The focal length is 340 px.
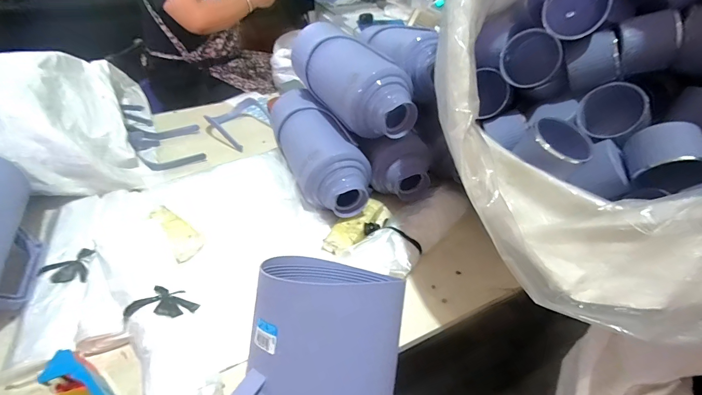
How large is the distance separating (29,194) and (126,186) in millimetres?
173

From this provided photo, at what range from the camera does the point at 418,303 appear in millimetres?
613

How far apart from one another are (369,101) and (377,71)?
7.0 cm

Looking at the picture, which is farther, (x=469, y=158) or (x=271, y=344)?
(x=469, y=158)

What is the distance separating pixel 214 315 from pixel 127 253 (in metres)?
0.212

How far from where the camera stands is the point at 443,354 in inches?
42.82

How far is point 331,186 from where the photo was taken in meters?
0.672

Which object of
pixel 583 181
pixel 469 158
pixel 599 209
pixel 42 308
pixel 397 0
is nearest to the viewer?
pixel 469 158

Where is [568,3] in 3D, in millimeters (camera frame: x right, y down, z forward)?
(452, -403, 701)

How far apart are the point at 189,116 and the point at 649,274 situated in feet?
3.742

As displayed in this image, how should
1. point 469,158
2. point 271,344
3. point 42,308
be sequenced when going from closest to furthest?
point 271,344
point 469,158
point 42,308

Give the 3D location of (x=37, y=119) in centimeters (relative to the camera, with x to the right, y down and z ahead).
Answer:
(-64.5, -16.1, 69.3)

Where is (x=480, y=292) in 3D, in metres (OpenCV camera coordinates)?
(0.236, 0.174, 0.616)

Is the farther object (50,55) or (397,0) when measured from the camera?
(397,0)

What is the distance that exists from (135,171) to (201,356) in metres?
0.532

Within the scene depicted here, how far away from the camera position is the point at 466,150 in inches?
17.27

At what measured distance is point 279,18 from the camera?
219.4cm

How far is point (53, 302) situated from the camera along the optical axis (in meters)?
0.555

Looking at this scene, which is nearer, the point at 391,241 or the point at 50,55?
the point at 391,241

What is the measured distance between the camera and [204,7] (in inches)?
46.15

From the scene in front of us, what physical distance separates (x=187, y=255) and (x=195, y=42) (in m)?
0.976

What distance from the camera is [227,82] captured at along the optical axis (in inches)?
51.75

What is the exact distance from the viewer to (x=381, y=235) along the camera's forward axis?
26.45 inches
